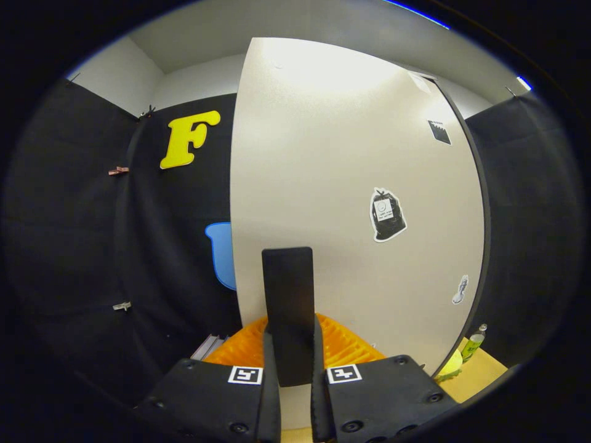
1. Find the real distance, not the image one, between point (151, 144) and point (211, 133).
Looks like 32.2 centimetres.
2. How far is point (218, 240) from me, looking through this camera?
I'd estimate 67.1 centimetres.
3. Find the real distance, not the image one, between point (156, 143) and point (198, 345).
Around 105.4 centimetres, point to point.
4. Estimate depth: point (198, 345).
The depth is 64.3 centimetres.
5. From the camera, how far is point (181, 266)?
Point (181, 266) sits about 66.7 centimetres away.
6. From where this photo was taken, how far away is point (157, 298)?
I'd estimate 64.0 centimetres.
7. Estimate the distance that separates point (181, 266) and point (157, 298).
Around 21.6 centimetres, point to point.
